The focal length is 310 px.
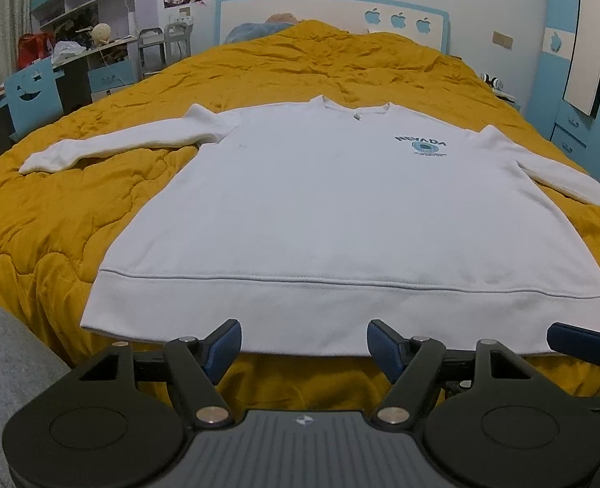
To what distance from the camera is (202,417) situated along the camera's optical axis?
57mm

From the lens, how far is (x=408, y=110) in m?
0.600

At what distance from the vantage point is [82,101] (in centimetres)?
165.4

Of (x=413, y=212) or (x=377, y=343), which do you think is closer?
(x=377, y=343)

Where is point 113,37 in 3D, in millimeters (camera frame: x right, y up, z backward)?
(-1263, 1403, -1446)

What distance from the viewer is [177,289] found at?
197 mm

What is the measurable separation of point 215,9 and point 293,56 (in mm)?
972

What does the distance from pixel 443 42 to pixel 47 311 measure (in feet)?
7.113

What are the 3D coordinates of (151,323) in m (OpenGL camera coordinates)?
(-0.099, -0.052, -0.183)

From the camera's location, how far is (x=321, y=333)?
17.7 cm

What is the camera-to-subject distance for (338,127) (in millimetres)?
507

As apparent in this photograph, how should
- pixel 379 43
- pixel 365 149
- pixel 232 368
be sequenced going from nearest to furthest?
pixel 232 368, pixel 365 149, pixel 379 43

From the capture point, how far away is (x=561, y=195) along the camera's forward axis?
36.1 centimetres

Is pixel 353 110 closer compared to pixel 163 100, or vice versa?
pixel 353 110

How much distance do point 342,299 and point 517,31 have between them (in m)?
2.346

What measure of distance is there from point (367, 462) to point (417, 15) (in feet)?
6.958

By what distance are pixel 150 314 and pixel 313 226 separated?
14.4 cm

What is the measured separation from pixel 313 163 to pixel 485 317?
0.270 metres

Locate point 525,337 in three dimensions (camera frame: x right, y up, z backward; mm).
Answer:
(160, -66, -169)

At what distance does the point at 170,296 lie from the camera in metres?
0.194

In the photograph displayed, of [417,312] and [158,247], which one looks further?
[158,247]

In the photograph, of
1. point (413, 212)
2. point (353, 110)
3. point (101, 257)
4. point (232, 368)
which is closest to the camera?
point (232, 368)

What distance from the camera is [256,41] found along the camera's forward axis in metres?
1.270
